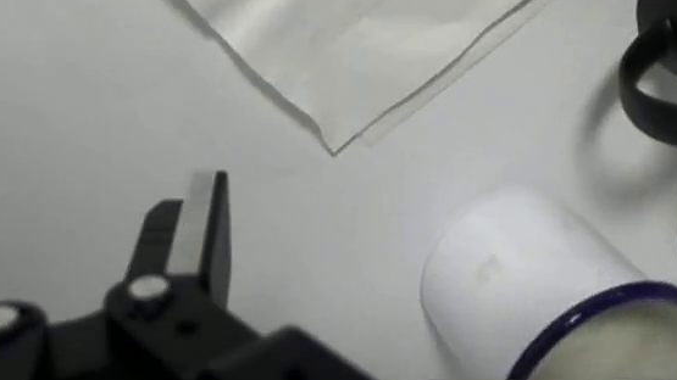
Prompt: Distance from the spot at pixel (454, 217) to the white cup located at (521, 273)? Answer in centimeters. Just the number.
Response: 4.7

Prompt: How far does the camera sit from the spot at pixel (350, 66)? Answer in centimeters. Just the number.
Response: 31.1

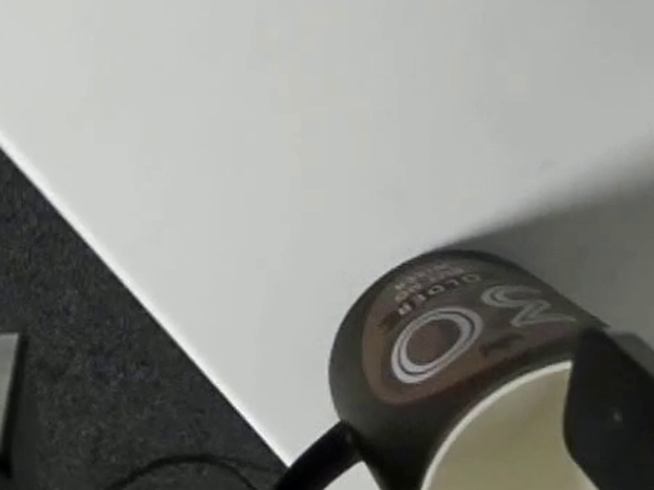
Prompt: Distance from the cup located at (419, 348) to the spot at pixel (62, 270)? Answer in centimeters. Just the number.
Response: 101.3

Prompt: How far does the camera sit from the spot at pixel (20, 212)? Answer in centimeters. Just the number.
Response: 121.5

